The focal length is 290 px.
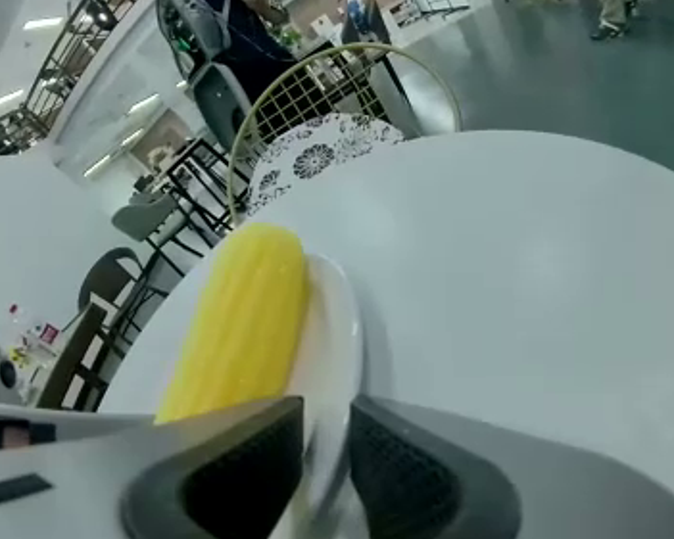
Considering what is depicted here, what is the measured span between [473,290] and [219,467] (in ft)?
0.39

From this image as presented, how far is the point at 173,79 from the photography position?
11.666 feet

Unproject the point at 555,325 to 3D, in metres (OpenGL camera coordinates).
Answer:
(0.082, -0.021, -0.095)

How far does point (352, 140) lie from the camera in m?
0.65

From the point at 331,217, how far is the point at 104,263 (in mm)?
2140

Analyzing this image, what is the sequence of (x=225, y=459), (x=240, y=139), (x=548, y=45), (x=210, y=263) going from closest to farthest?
(x=225, y=459) < (x=210, y=263) < (x=240, y=139) < (x=548, y=45)

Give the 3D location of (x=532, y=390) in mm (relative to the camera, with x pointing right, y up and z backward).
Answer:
(69, -42, -87)

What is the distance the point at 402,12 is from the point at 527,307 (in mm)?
6067

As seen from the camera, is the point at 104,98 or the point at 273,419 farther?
the point at 104,98

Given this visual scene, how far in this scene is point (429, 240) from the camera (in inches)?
6.24

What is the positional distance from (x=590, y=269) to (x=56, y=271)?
143.89 inches

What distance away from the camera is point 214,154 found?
2.54 metres

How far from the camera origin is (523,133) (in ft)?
0.52

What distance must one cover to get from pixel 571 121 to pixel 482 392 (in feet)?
5.67

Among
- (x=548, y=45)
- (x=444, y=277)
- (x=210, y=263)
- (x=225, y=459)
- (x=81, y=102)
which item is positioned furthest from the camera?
(x=81, y=102)

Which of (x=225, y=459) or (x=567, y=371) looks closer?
(x=225, y=459)

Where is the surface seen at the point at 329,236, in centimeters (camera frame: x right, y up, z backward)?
(-0.6, 2.5, -21.8)

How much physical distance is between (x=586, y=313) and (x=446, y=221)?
0.287 feet

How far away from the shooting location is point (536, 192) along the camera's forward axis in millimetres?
131

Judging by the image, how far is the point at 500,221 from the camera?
0.448 feet

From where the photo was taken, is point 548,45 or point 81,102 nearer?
point 548,45

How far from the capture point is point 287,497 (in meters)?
0.09

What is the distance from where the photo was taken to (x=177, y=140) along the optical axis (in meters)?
2.37
